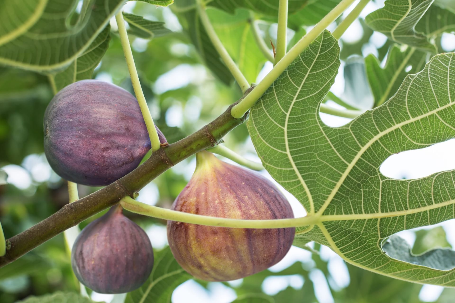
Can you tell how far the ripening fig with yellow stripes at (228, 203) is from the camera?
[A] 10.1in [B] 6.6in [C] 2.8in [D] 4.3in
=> A
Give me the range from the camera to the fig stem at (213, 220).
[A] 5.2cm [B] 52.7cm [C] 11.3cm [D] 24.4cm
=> D
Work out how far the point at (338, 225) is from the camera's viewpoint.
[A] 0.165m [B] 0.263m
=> B
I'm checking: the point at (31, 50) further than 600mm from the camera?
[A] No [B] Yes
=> A
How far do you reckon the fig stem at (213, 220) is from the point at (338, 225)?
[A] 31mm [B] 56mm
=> B
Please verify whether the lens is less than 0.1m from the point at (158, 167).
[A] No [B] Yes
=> A
